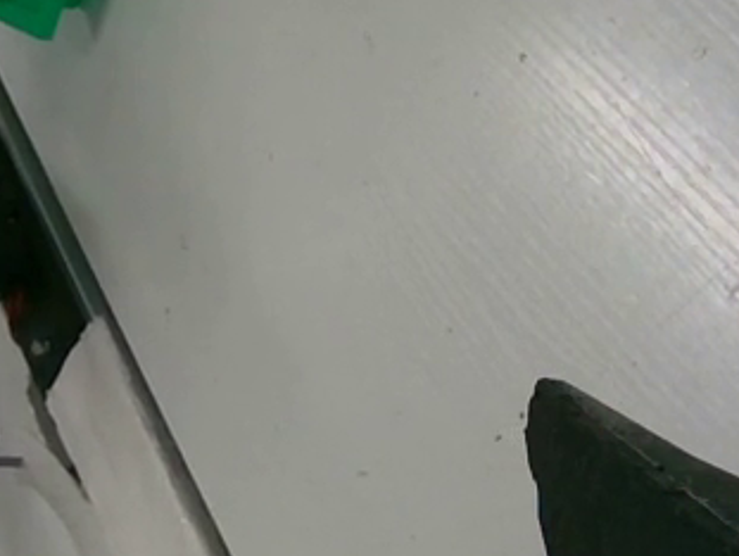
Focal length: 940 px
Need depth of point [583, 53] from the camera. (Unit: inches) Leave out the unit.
12.1
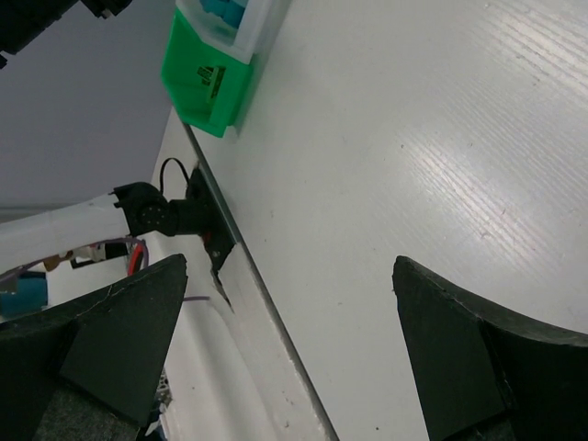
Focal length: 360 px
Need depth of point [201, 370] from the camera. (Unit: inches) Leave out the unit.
28.0
